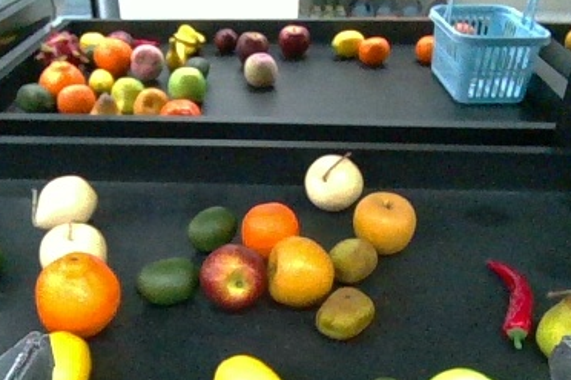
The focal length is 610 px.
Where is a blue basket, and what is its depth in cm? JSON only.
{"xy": [484, 66], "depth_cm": 133.0}
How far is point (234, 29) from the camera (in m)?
1.793
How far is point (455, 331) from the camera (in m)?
0.728
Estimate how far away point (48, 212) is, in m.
0.888
